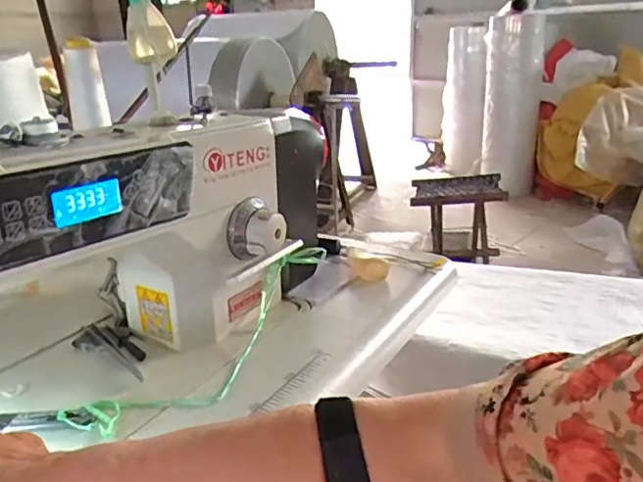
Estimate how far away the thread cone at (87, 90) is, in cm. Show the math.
Endpoints: (76, 37), (93, 129)
True span ≈ 12.2 cm
Apparent span = √((93 - 76)² + (129 - 37)²) = 94 px
Focal length ≈ 570 px
Depth = focal length × true span / apparent span = 570 × 12.2 / 94 = 74.0 cm
